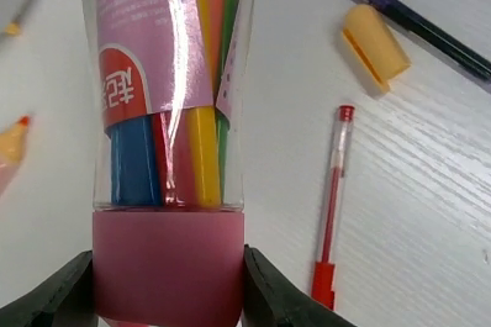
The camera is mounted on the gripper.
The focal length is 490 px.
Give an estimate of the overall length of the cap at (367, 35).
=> About 3.9cm
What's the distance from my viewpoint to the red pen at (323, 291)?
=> About 25.2cm
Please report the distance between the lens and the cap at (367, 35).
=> About 23.7cm
